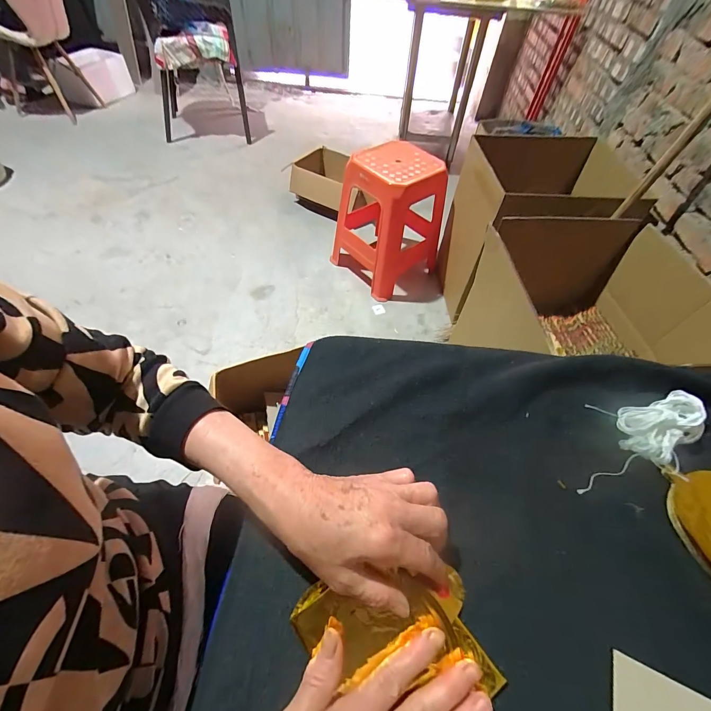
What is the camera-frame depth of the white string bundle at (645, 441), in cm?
35.0
